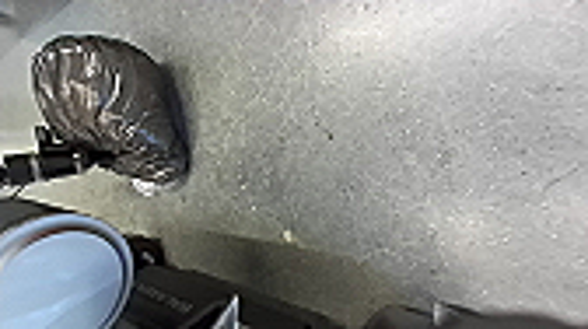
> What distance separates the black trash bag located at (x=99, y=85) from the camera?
50.9 cm
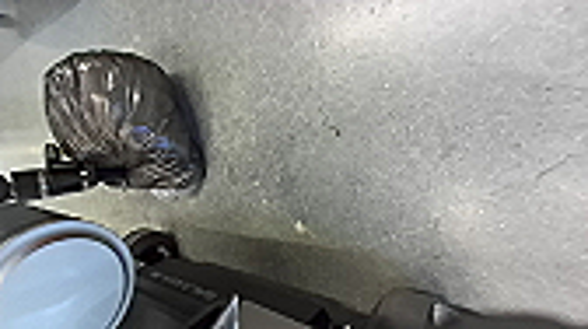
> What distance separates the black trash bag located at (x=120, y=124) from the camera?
55.2 cm
